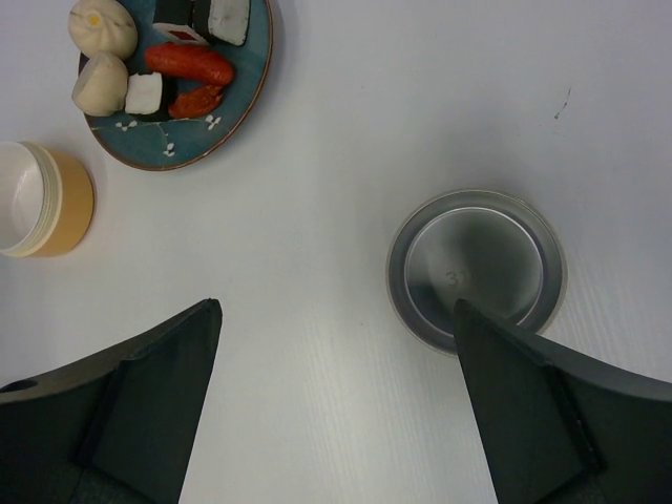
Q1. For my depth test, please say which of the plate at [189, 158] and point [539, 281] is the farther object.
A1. The plate at [189, 158].

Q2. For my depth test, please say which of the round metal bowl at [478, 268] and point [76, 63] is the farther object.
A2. Point [76, 63].

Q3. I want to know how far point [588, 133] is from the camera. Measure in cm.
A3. 29.2 cm.

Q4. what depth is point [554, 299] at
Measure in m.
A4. 0.275 m.

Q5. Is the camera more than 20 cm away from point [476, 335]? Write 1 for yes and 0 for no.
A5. 0

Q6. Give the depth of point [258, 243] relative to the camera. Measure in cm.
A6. 37.0 cm.

